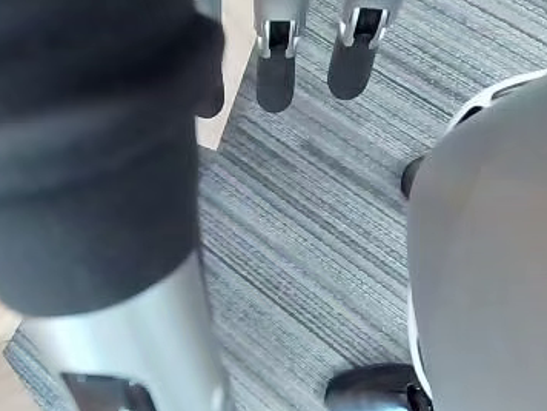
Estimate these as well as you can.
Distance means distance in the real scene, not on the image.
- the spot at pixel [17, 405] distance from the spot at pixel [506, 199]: 67.8 centimeters
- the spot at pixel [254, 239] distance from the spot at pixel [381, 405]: 25.4 centimeters
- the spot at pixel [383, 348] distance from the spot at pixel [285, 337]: 12.3 centimeters
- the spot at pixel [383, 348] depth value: 59.6 centimeters
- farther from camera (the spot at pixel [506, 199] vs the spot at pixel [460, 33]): The spot at pixel [460, 33]
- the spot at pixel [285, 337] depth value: 62.0 centimeters
